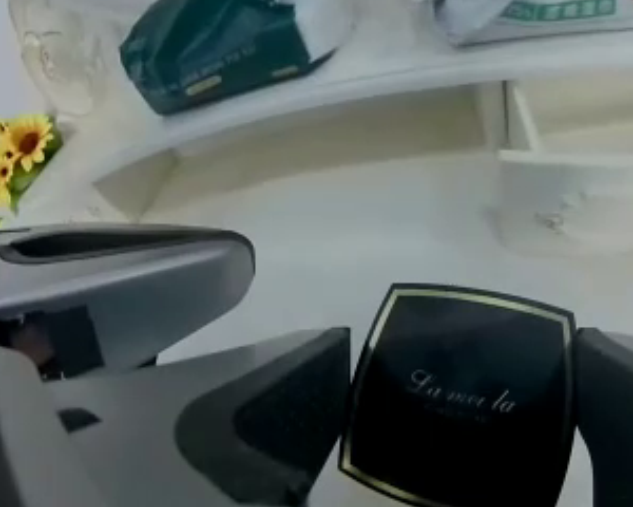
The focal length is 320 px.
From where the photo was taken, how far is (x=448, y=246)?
0.184 metres

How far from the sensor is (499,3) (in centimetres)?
10.1

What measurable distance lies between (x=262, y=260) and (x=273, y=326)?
5.5 cm

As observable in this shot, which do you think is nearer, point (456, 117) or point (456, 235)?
point (456, 235)

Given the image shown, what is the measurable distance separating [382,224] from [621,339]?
16.9 cm

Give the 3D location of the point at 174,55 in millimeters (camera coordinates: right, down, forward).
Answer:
(-108, -125, 206)

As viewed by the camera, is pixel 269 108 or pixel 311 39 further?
pixel 269 108

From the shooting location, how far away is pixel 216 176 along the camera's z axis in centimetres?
36.0

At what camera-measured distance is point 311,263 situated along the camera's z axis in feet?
0.756

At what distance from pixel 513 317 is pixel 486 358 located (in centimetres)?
1.4

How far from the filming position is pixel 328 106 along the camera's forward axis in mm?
315

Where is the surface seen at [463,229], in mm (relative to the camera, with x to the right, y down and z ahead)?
(88, -13, 183)

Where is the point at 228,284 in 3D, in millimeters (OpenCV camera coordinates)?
(-32, 11, 126)

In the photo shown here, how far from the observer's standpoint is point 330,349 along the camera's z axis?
9.2 cm

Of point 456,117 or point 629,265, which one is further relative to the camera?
point 456,117

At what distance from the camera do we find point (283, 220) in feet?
0.878

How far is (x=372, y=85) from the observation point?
0.162m

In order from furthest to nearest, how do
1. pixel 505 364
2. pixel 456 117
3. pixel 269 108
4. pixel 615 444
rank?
pixel 456 117 → pixel 269 108 → pixel 505 364 → pixel 615 444

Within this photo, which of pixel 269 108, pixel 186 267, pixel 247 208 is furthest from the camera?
pixel 247 208

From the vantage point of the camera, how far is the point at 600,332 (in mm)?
65

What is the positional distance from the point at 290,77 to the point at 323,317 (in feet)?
0.490

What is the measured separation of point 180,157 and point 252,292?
269 millimetres

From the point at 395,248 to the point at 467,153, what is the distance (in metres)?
0.095
